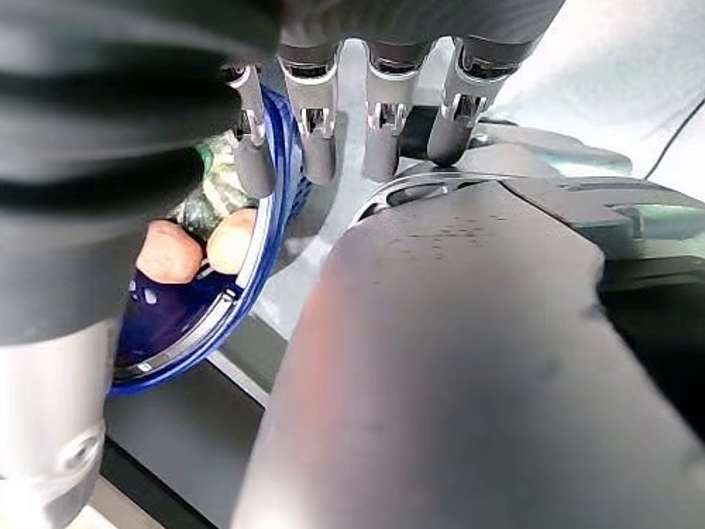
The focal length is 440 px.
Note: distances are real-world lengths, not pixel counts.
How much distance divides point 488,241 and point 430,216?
26 mm

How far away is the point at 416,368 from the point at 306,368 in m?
0.02

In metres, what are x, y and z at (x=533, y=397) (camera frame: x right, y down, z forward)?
(0.025, 0.019, 0.063)

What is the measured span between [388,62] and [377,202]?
0.156 feet

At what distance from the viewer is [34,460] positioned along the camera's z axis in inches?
2.32

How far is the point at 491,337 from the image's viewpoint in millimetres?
73

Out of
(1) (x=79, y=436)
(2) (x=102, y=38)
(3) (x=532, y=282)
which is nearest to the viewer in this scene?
(2) (x=102, y=38)

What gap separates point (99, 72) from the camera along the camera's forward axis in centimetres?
4.4

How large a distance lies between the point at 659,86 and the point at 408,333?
0.69 m

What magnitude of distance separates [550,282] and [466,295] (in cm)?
1.7

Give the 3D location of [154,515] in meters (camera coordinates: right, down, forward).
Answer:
(-0.165, 0.210, 0.363)

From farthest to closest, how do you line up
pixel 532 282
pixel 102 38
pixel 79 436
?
1. pixel 532 282
2. pixel 79 436
3. pixel 102 38

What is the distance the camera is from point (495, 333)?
0.07m

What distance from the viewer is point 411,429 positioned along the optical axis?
6.0 cm

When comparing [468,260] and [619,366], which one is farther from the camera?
[468,260]

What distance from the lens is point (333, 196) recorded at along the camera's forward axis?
0.68 metres

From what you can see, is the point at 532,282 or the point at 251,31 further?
the point at 532,282

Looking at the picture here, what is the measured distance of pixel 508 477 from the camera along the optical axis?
5.3cm

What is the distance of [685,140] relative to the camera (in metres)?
0.61

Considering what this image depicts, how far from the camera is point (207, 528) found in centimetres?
39.1

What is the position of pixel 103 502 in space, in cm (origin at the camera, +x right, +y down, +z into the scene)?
(-19.5, 18.8, 34.1)

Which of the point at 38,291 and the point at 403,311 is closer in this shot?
the point at 38,291
